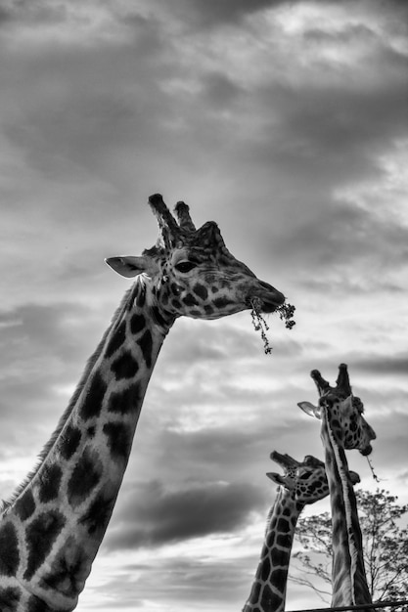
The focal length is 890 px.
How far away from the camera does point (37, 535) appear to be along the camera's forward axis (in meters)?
7.36

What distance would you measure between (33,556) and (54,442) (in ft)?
3.38

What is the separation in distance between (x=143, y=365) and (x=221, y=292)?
38.1 inches

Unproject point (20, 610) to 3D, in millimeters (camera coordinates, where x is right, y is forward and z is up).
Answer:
(-1463, 7113, -2425)

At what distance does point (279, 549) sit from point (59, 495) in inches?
336

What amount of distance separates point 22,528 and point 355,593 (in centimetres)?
542

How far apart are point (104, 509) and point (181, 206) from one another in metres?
3.30

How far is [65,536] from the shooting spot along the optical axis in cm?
729

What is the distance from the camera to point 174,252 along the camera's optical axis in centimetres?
820

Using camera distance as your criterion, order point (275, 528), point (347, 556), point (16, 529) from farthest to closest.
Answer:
1. point (275, 528)
2. point (347, 556)
3. point (16, 529)

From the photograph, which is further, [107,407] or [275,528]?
[275,528]

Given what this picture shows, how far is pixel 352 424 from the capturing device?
49.2 ft

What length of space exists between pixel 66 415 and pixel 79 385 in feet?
0.97

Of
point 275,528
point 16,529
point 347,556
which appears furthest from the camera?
point 275,528

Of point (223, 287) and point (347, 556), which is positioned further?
point (347, 556)

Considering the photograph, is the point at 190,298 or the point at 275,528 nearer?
the point at 190,298

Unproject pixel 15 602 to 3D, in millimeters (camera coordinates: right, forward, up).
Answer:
(-1512, 7160, -2378)

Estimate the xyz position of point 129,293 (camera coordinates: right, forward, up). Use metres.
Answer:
(-0.71, 8.55, 0.12)

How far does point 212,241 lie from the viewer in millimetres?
8297

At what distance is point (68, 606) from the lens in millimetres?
7184

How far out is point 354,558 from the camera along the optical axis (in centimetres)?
1184

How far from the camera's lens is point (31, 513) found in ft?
24.6

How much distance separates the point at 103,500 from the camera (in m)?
7.45
